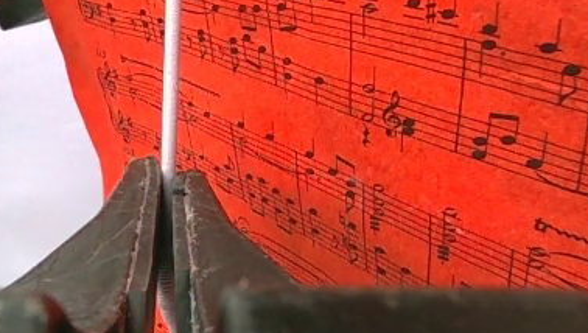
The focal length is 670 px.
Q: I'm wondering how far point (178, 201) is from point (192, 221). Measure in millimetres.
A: 13 millimeters.
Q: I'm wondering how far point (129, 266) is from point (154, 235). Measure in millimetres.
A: 16 millimeters.
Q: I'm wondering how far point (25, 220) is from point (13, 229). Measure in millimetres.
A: 19 millimeters.
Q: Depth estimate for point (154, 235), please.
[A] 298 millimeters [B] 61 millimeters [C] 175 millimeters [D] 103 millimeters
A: [D] 103 millimeters
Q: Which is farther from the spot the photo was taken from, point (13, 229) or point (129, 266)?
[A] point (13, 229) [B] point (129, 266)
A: [A] point (13, 229)
